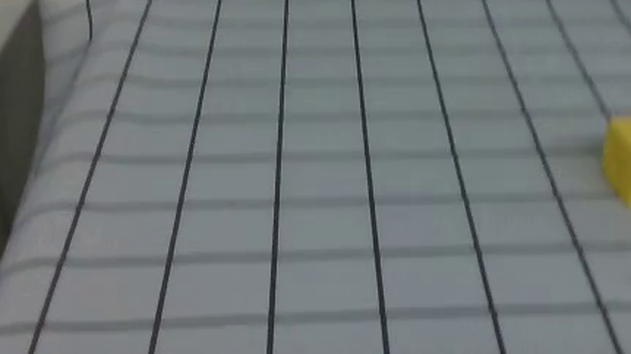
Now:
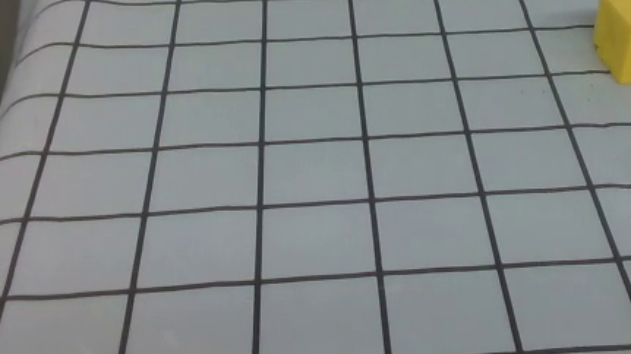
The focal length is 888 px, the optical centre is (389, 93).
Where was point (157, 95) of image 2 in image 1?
[173, 207]
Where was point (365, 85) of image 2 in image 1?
[377, 202]
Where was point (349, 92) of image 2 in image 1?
[361, 208]
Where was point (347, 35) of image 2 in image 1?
[360, 154]
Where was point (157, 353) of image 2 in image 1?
out of view
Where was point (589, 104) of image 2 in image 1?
[598, 225]
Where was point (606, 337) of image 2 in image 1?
out of view
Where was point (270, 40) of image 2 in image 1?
[285, 156]
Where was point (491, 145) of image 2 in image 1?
[501, 263]
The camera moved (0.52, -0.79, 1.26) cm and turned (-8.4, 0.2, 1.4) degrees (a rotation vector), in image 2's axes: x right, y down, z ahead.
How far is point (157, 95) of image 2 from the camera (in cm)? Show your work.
Same point in image 1: (173, 207)
Lens distortion: small
With the camera's turn undone = (173, 207) rotated by (8.4, -0.2, -1.4) degrees = (173, 81)
Parallax in x = 173 - 157 = 16 px
Pixels from centre = 173 - 389 = -216 px
Depth = (focal length * move right - pixels from centre * move ahead) / parallax = (888 * 0.52 - (-216) * 1.26) / 16 = (461.76 - (-272.16)) / 16 = 733.92 / 16 = 45.9 cm
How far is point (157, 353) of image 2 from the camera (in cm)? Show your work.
Same point in image 1: out of view, so can't triangulate
Estimated depth: about 34.0 cm
